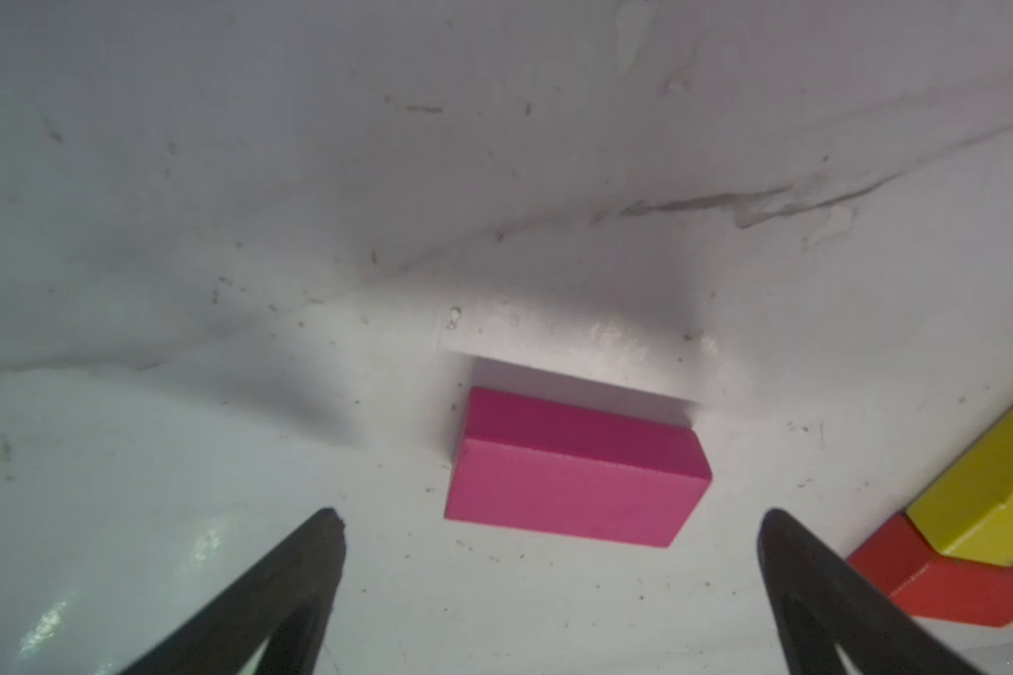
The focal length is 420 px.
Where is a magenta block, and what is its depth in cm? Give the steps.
Pixel: (571, 478)
Edges: (457, 450), (701, 499)
Size in the image = √((701 - 457)² + (499 - 450)²) = 249 px
True size ≈ 6.0 cm
Depth = focal length · true size / size in the image = 420 · 6.0 / 249 = 10.1 cm
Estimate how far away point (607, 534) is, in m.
0.108
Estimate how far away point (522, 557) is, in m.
0.136
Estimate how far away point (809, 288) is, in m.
0.094
